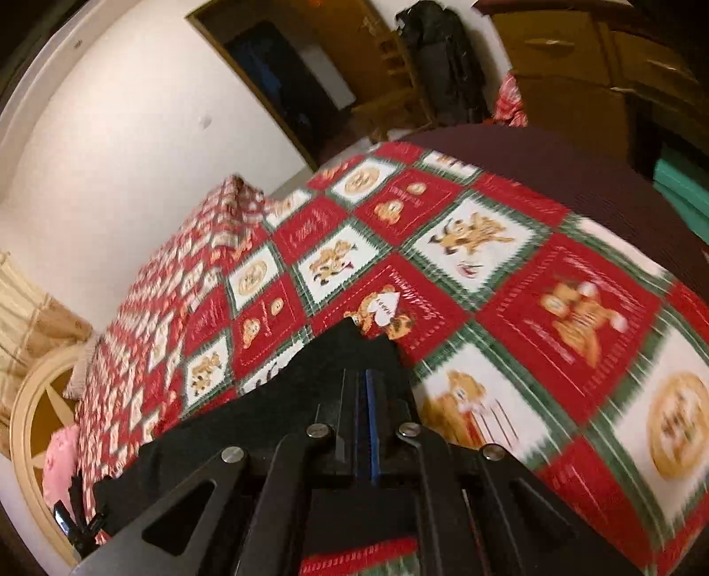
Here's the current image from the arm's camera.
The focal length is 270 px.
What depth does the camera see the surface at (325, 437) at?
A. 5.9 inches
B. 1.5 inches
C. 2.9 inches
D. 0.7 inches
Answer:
C
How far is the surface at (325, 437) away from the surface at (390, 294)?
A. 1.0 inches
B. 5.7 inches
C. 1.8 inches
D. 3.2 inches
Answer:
B
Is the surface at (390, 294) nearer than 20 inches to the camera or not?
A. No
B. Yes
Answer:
B
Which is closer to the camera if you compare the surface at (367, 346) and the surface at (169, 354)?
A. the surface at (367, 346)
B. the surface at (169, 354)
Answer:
A
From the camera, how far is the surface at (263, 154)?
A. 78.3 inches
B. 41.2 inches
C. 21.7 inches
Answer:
A
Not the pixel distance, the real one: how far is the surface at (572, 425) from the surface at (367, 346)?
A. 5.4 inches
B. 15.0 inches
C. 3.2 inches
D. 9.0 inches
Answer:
A
